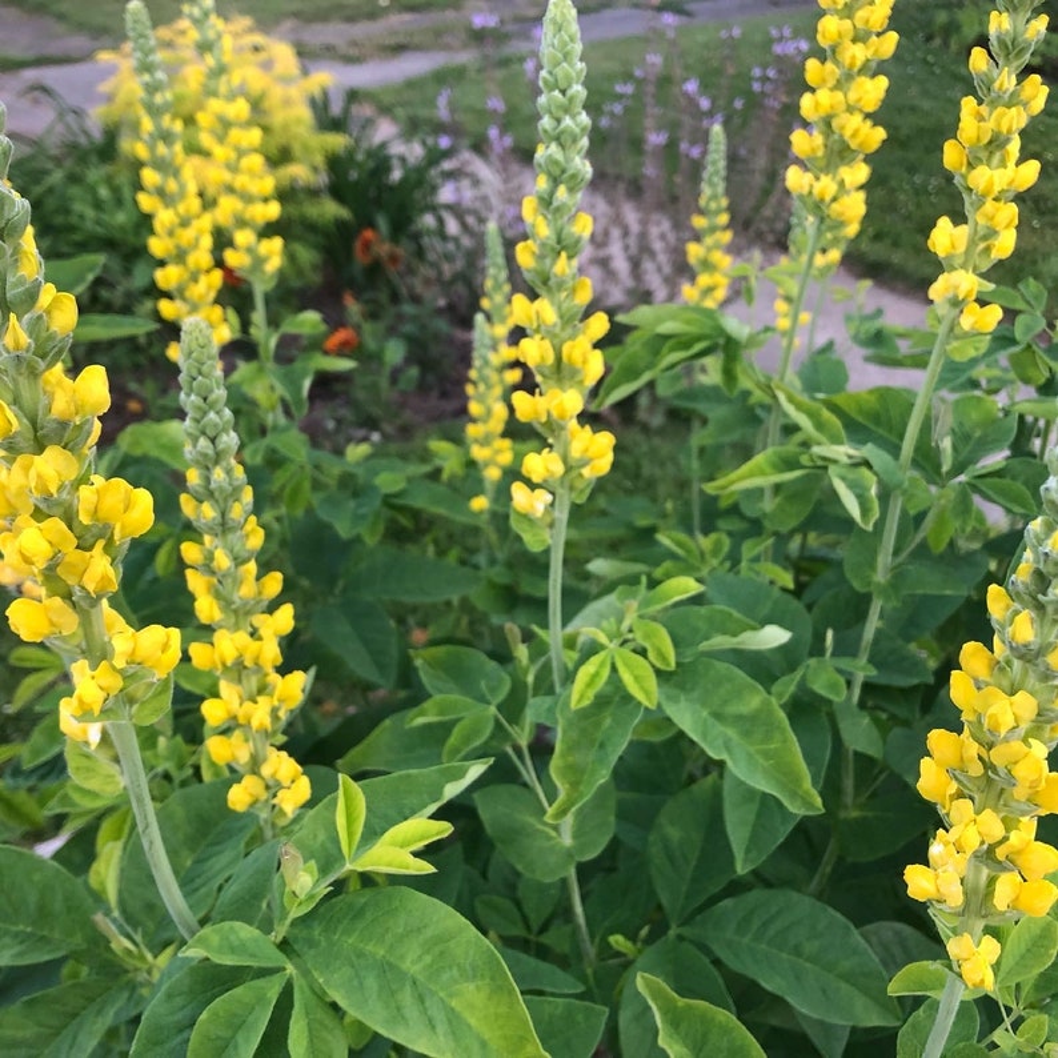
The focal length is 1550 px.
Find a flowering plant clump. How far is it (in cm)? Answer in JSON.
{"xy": [236, 600], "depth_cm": 66.0}
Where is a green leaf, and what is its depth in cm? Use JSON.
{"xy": [417, 974], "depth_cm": 53.0}
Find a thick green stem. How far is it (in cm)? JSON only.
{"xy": [149, 826], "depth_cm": 57.4}
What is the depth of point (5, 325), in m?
0.495
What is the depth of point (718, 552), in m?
0.844
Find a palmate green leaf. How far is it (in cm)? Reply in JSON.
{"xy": [800, 956], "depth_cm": 66.3}
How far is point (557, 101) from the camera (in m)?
0.621
